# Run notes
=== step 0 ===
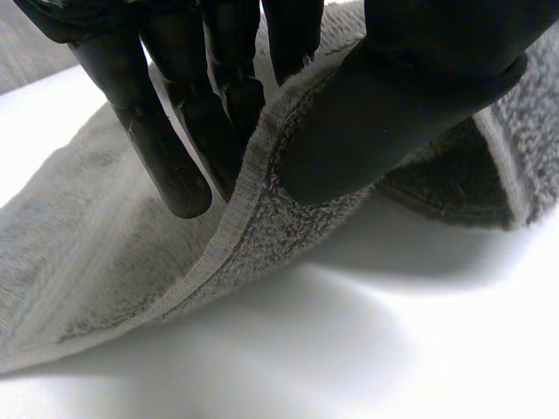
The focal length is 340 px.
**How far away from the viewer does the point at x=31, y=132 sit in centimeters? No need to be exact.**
approx. 41 cm

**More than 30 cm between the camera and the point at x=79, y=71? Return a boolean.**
true

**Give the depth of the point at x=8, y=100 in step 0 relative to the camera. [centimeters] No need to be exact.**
approx. 51 cm

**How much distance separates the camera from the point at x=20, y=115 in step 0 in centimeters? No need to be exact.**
approx. 45 cm

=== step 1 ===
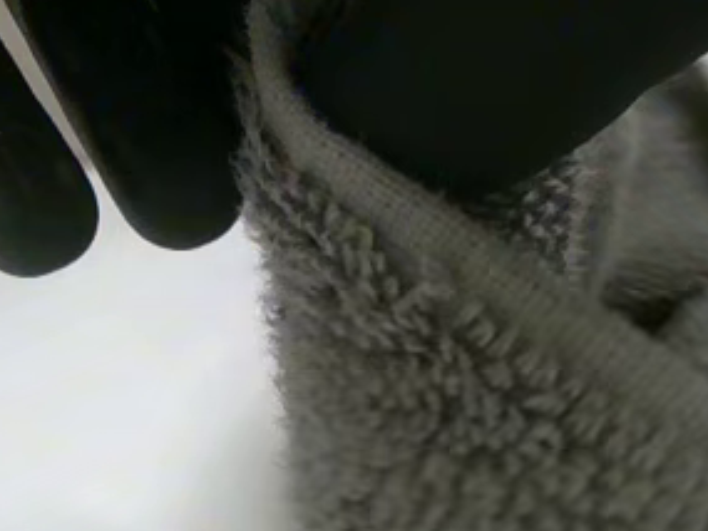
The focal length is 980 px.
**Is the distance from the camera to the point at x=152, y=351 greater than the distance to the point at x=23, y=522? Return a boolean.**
true

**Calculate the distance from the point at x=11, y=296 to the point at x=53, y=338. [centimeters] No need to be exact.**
approx. 7 cm

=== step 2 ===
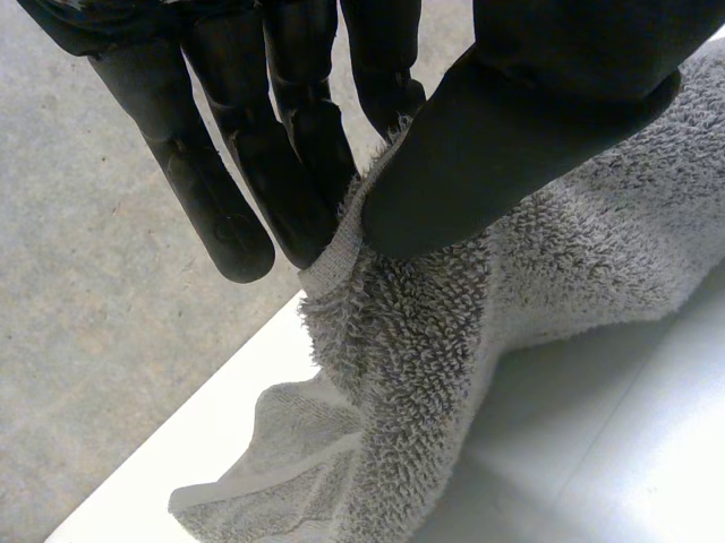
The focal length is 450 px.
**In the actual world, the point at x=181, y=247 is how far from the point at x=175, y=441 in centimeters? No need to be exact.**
approx. 26 cm

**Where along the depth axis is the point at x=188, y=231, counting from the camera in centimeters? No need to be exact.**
approx. 63 cm

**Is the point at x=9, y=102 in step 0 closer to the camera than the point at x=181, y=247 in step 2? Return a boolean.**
true

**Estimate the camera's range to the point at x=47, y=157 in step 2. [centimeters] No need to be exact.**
approx. 55 cm

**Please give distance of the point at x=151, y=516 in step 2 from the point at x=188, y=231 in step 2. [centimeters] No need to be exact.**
approx. 36 cm

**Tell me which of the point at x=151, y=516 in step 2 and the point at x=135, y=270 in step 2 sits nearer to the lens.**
the point at x=151, y=516 in step 2

